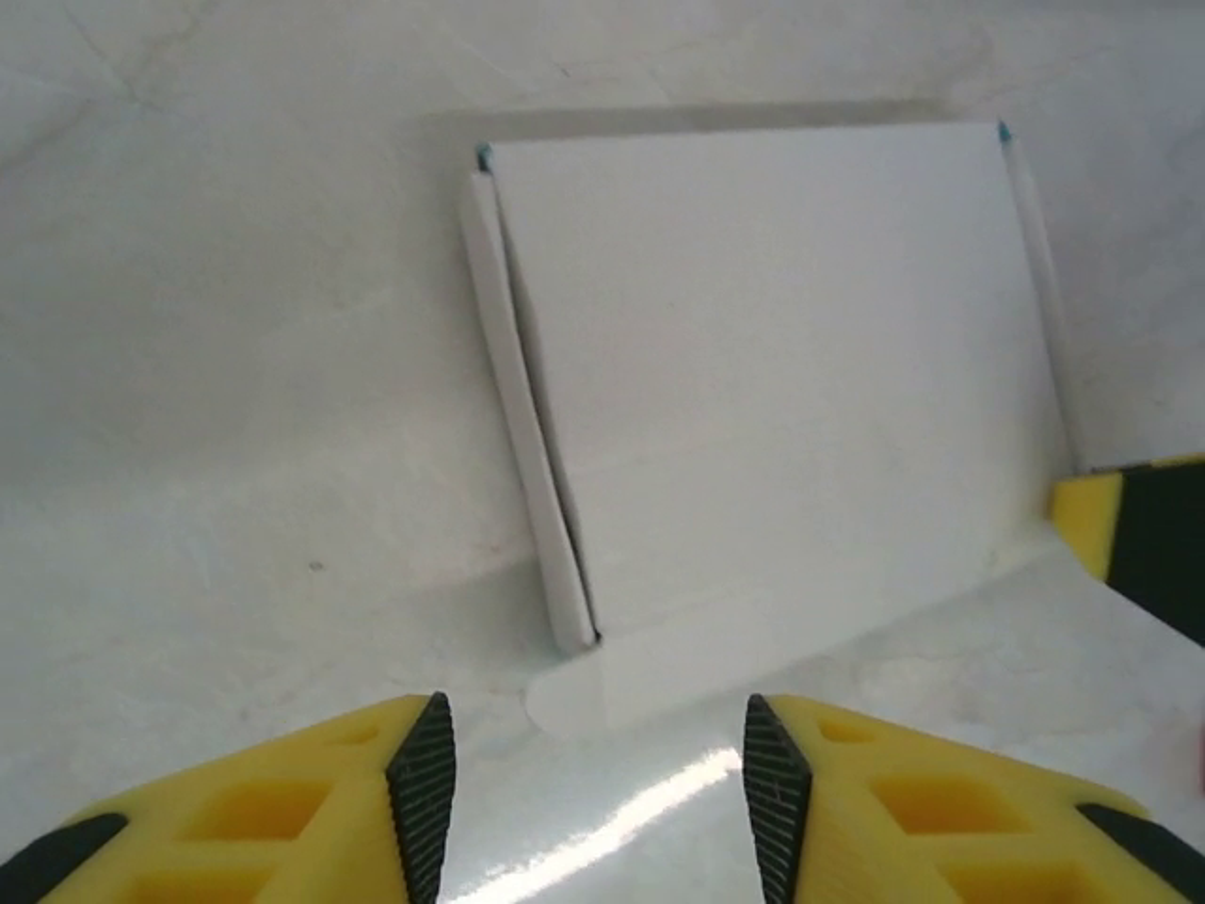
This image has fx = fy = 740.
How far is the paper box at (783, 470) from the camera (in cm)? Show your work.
True size ≈ 15.7 cm
Edge pixels: (738, 132), (809, 654)
Apparent size = sqrt((809 - 738)^2 + (654 - 132)^2) = 527 px
Distance from the camera = focal length * true size / apparent size = 740 * 15.7 / 527 = 22.0 cm
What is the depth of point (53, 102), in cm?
18.0
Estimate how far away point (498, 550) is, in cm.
21.2
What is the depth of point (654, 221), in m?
0.21
